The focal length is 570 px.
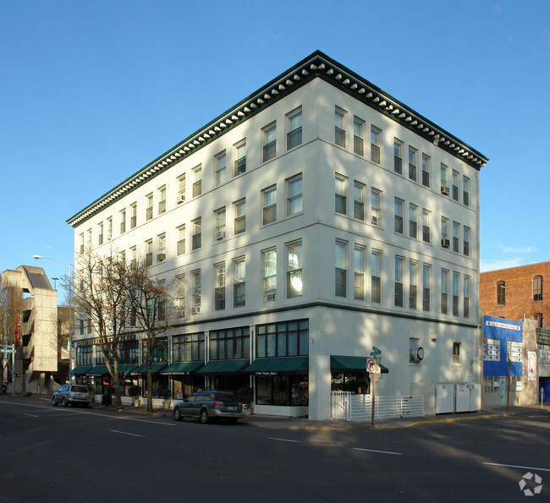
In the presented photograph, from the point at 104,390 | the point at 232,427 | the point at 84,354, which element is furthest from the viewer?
the point at 84,354

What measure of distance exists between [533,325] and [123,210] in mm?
35468

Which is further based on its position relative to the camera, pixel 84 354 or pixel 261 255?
pixel 84 354

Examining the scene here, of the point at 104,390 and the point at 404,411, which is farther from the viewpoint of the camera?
the point at 104,390

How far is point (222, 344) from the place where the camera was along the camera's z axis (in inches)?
1347

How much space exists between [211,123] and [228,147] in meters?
2.08

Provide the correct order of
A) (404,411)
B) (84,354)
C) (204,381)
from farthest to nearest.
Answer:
(84,354) > (204,381) > (404,411)

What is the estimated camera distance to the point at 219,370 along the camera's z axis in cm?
3225

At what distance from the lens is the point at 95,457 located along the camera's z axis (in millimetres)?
14023

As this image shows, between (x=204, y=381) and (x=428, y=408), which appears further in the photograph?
(x=204, y=381)

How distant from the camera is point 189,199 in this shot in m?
38.7

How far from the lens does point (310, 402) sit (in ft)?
87.8

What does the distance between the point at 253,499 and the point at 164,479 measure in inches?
99.1

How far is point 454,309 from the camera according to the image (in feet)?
123

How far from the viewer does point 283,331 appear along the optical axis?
1159 inches

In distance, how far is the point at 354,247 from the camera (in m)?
29.9

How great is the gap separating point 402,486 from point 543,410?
110 ft

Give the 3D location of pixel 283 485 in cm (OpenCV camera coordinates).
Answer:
(16, 424, 1031)

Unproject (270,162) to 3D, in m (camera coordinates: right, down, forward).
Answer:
(-0.26, -4.87, 31.27)

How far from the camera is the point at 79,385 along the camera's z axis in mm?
40406

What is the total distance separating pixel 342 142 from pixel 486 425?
15.5m

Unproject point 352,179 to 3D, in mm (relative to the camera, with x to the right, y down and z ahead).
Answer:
(4093, -3802, 30141)

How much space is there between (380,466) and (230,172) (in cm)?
2493
